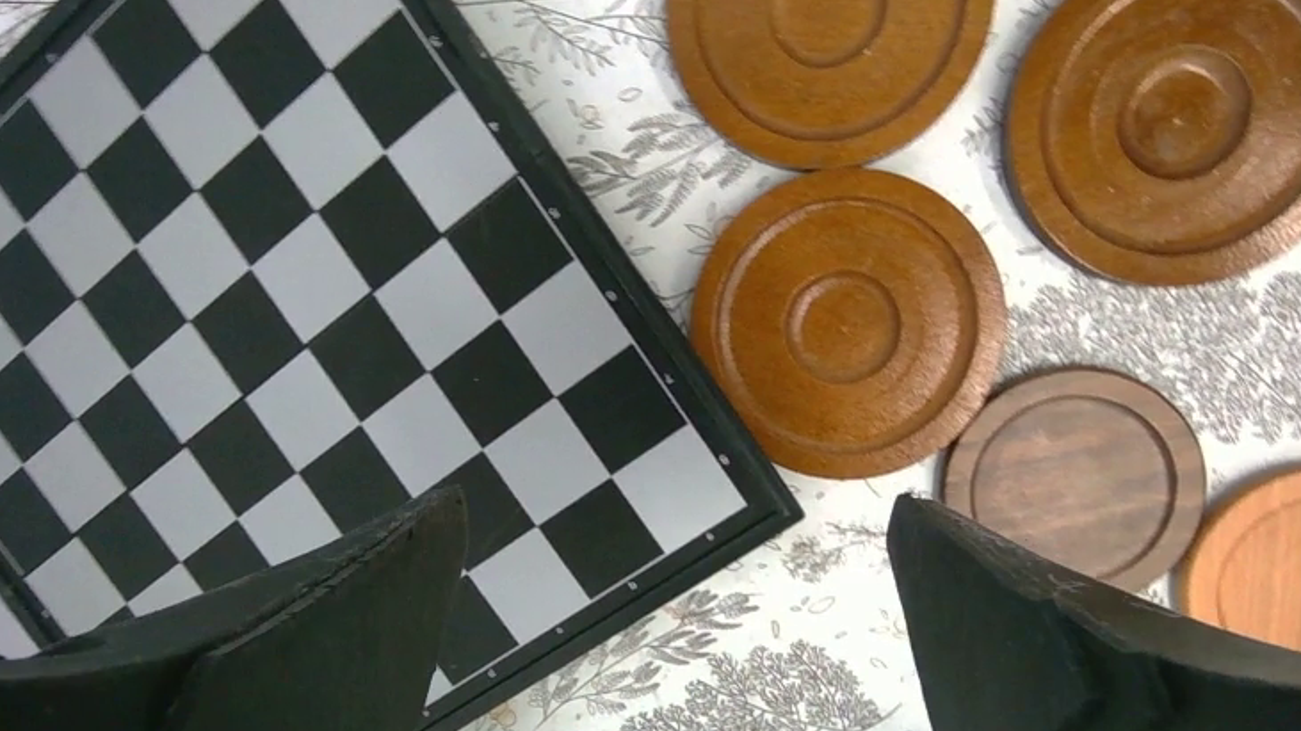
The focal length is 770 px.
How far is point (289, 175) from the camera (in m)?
0.285
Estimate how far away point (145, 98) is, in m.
0.289
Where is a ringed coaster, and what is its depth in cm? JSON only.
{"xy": [1195, 100], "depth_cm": 24.6}
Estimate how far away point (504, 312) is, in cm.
27.9
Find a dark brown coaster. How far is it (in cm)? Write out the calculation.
Position in the image: (1074, 466)
Edge pixels: (979, 413), (1199, 523)
Size in pixels = √((1199 - 979)² + (523 - 413)²) = 246 px
Real size ≈ 8.4 cm
Depth = focal length × real size / size in pixels = 770 × 8.4 / 246 = 26.3 cm
